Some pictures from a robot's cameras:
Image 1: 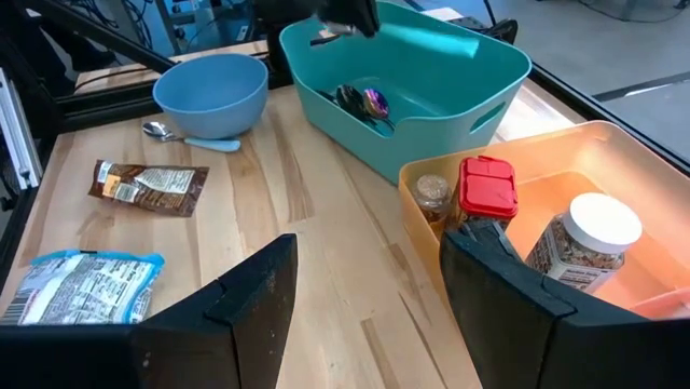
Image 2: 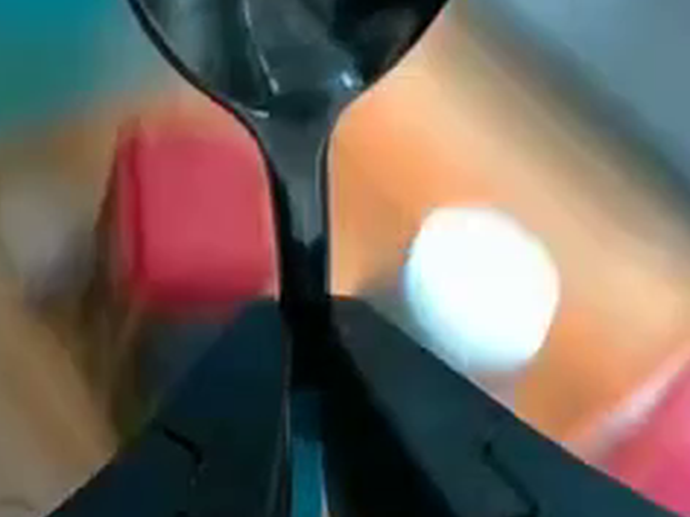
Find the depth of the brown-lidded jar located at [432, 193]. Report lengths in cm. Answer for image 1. 33.1 cm
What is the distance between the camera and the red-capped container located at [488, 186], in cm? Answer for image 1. 30.1 cm
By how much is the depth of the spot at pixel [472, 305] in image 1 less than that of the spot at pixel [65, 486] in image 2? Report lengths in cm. 22.5 cm
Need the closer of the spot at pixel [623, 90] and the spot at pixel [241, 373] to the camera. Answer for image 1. The spot at pixel [241, 373]
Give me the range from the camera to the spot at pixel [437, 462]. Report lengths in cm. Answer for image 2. 7.1 cm
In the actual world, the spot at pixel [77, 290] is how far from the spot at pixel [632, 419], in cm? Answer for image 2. 19.3 cm
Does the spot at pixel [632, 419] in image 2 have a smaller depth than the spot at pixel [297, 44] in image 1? Yep
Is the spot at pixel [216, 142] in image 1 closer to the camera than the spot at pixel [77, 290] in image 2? Nope
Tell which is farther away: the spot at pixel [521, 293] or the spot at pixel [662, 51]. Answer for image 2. The spot at pixel [662, 51]
